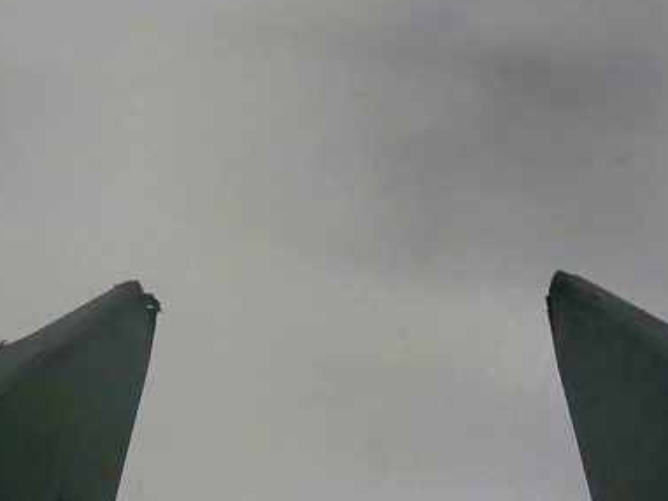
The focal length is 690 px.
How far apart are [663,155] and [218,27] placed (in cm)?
18.6

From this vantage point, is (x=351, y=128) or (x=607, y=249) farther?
(x=351, y=128)

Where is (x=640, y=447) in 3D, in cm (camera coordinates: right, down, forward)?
(4.6, 2.9, 10.2)

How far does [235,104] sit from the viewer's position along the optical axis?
29.7cm

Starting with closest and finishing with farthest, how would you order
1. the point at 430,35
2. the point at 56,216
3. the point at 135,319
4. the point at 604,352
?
the point at 604,352, the point at 135,319, the point at 430,35, the point at 56,216

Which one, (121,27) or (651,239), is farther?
(121,27)

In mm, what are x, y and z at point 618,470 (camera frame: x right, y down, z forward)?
(46, 36, 112)

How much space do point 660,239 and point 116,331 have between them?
194 millimetres

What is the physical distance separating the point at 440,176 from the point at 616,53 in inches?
3.06

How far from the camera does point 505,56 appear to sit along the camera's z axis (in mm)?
246

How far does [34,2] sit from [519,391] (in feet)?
0.940

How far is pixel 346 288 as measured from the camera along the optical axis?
0.297m

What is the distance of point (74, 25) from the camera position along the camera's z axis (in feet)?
1.051

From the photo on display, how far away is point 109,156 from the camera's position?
33.1 cm

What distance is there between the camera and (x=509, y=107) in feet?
0.821

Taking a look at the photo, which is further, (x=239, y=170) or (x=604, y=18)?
(x=239, y=170)

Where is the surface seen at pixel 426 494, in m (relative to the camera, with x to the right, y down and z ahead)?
(0.041, 0.107, 0.306)

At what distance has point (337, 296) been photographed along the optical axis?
30.0cm

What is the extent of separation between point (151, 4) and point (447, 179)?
15.4cm

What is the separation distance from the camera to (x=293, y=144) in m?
0.290

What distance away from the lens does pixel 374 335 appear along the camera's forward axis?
297 millimetres

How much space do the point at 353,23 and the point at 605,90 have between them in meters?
0.099

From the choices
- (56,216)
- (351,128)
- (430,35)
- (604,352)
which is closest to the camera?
(604,352)
